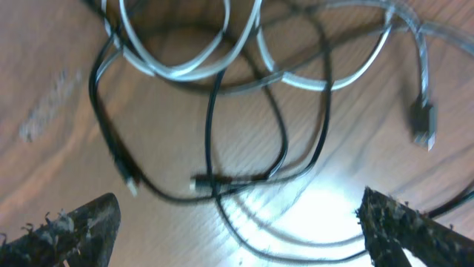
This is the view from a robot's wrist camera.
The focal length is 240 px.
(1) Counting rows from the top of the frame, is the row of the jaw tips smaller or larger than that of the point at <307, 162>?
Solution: larger
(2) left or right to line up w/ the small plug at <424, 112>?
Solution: right
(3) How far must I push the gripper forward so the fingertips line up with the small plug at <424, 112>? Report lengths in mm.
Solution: 111
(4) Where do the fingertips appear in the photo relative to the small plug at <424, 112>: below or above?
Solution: below
